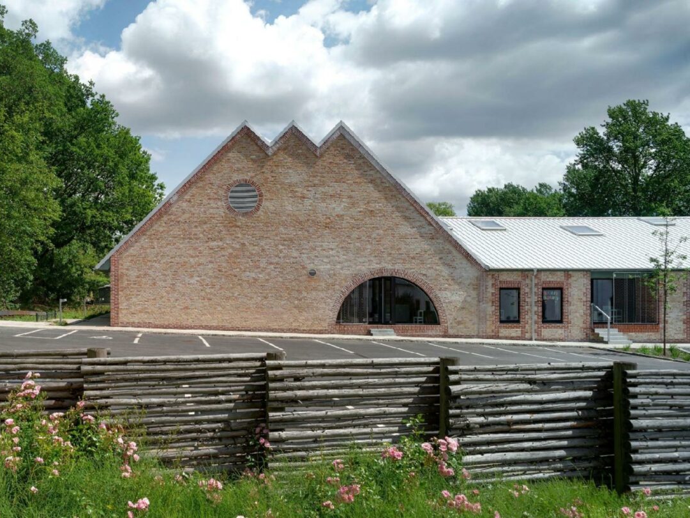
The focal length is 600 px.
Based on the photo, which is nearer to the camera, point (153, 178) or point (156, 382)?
point (156, 382)

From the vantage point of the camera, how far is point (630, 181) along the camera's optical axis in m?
51.4

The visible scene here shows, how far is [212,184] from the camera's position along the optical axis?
26.2 meters

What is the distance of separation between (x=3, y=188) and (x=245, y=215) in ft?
52.5

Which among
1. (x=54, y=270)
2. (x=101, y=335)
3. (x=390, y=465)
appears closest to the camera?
(x=390, y=465)

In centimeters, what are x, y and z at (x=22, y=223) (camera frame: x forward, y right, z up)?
(3300, -1773, 193)

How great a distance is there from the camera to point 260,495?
5627 millimetres

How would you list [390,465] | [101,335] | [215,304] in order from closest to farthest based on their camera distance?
1. [390,465]
2. [101,335]
3. [215,304]

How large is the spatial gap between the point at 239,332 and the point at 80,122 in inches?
963

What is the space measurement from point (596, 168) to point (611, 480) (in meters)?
50.7

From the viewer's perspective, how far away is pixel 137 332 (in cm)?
2415

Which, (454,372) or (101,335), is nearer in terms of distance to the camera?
(454,372)

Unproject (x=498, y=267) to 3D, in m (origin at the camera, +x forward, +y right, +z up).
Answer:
(26.11, 6.60, -0.39)

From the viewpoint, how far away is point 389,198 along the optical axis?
86.3 feet

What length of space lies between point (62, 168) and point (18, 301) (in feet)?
32.6

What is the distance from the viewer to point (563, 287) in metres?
26.7

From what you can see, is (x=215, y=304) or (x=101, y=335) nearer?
(x=101, y=335)

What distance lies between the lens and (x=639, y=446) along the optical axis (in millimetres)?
6681

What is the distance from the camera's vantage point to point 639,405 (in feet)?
22.2

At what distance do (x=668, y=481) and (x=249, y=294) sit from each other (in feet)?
67.9

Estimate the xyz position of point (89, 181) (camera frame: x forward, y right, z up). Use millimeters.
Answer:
(40696, -17334, 5272)

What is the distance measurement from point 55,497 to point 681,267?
90.6 feet

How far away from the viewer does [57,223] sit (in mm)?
40795
